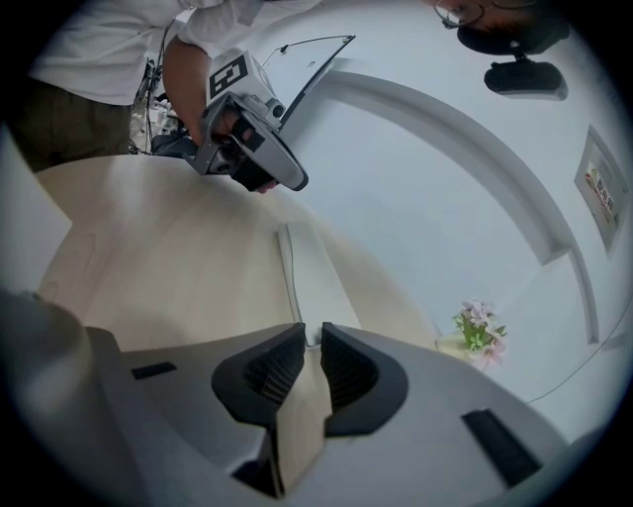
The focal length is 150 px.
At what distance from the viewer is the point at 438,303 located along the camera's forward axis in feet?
1.957

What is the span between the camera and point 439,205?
0.574m

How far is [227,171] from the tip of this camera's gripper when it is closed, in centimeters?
21.7

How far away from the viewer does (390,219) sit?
2.360 ft

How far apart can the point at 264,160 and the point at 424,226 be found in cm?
75.6

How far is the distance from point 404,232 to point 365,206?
25.1 cm

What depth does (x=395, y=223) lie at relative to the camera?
0.707m

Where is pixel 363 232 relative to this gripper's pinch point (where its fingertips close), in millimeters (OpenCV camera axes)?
(272, -154, 701)

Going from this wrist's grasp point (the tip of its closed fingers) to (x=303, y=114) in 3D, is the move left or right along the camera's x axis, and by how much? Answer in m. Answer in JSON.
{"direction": "left", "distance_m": 0.101}

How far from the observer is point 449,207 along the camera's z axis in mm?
547

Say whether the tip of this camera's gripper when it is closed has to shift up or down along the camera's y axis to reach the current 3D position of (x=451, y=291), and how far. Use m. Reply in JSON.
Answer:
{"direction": "down", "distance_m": 0.147}

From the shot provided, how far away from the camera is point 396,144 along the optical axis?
2.132 feet

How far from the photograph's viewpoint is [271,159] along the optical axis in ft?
0.468

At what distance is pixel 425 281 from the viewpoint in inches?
24.99

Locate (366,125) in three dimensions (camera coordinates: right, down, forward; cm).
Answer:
(30.4, -75.8, 72.0)

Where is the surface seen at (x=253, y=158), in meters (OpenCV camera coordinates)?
(-0.068, -0.099, 0.140)

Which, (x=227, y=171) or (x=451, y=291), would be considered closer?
(x=227, y=171)

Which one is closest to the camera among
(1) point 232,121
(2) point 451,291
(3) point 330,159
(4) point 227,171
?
(1) point 232,121

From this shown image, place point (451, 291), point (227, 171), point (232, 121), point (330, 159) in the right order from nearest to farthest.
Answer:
point (232, 121)
point (227, 171)
point (451, 291)
point (330, 159)

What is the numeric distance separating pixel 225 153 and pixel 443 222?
2.730 feet

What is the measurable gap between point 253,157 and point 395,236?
0.743 m

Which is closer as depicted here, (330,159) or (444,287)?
(444,287)

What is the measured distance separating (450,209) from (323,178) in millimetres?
748

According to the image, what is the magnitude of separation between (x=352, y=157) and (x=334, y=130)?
27.2 cm

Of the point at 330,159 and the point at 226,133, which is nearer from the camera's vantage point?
the point at 226,133

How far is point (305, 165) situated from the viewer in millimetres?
1002

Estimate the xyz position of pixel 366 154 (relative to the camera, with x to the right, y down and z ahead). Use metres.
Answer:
(0.291, -0.552, 0.751)
